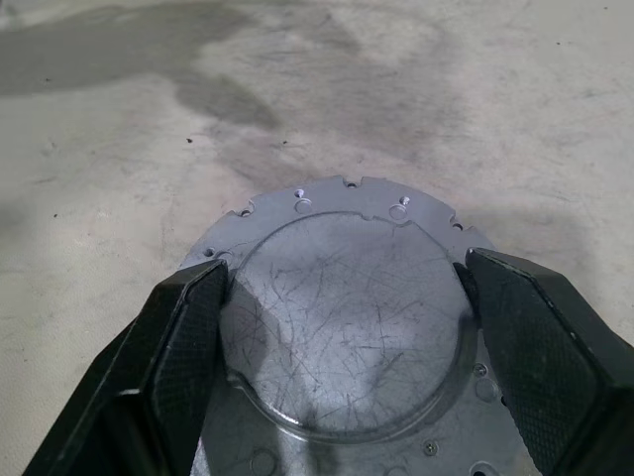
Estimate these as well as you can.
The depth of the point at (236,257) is 10.6 cm.
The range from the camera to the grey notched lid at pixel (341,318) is 9.4 cm.
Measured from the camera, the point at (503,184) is 15.0 cm away.
